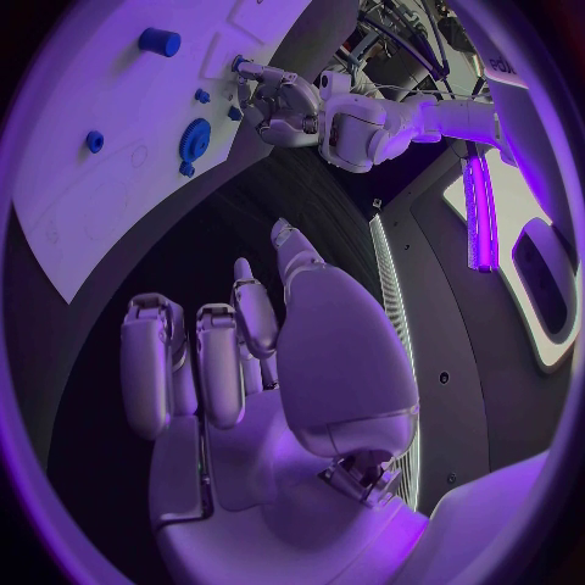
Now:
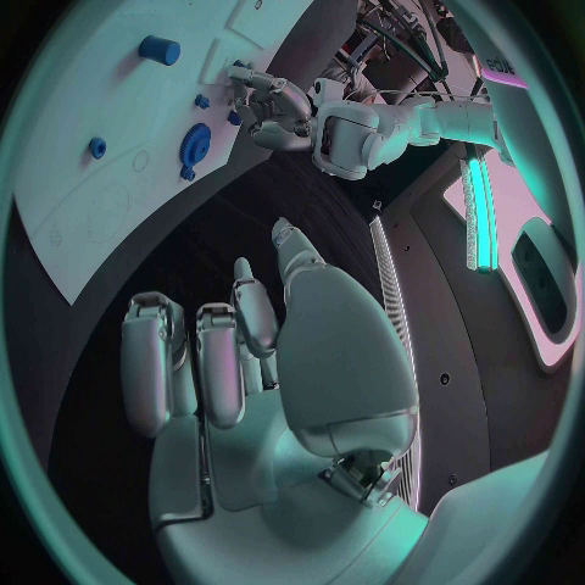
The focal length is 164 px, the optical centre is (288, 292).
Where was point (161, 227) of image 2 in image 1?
[160, 224]
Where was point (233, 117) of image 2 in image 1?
[233, 113]
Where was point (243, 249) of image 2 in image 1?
[242, 249]
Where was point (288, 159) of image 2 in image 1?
[287, 156]
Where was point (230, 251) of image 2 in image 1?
[230, 251]
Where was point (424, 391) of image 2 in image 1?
[424, 391]
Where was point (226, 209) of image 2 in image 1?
[225, 206]
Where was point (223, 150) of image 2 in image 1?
[223, 146]
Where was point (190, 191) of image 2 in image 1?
[189, 188]
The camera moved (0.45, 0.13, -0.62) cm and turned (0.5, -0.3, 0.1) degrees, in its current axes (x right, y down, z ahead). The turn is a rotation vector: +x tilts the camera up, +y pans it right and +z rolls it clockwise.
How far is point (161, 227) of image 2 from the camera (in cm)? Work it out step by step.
Match in image 1: (160, 224)
Lens distortion: too large to triangulate
Estimated depth ≈ 26.8 cm
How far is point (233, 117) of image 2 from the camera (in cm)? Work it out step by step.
Match in image 1: (233, 113)
Lens distortion: too large to triangulate
Estimated depth ≈ 23.1 cm
